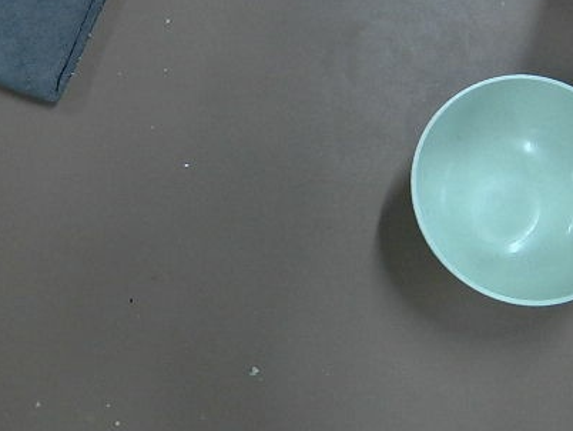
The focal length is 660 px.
What's the distance to the point at <198, 304> from the camera position? Answer in inches. Round it. Reply in plain English. -> The camera sees the point at <198, 304> at a depth of 17 inches.
Checking: how far is the point at <123, 30> from my camera right now? Answer in inches. Round it. Reply in plain English. -> Looking through the camera, the point at <123, 30> is about 18 inches away.
distance the point at <327, 240> and the point at <123, 30>
Answer in inches. Round it. Reply in plain English. -> From the point at <327, 240> to the point at <123, 30> it is 8 inches.
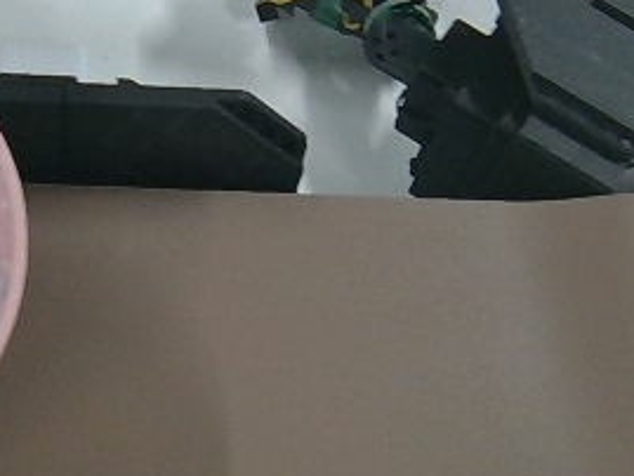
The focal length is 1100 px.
What's the distance to the point at <57, 397> from the camera position? Answer in inches. Round it. Reply in plain English. -> The camera sees the point at <57, 397> at a depth of 17 inches.
Checking: how far is the point at <606, 432> from my camera right now? Answer in inches. Round it. Reply in plain English. -> Looking through the camera, the point at <606, 432> is about 18 inches away.
distance the point at <203, 128> and the point at <378, 250>
Answer in inches. Round it. Reply in plain English. -> From the point at <203, 128> to the point at <378, 250> it is 4 inches.
